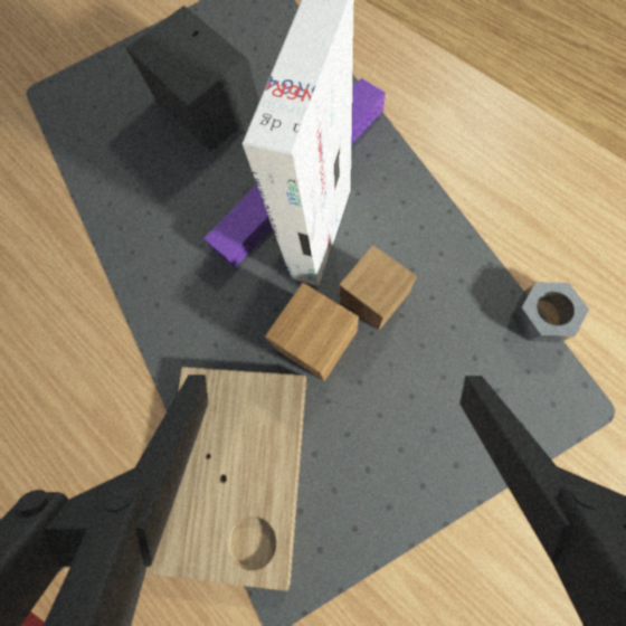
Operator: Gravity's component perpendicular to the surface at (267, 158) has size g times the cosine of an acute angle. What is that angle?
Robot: 90 deg
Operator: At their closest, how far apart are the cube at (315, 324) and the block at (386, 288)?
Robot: 1.1 centimeters
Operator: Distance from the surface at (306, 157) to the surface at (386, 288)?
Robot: 11.8 centimeters
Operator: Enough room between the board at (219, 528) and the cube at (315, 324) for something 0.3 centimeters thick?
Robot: yes
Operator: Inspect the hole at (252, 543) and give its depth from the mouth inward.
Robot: 0.7 centimeters
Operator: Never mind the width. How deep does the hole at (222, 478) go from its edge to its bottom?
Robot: 0.8 centimeters
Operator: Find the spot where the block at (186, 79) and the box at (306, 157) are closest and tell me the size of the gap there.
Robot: 9.7 centimeters
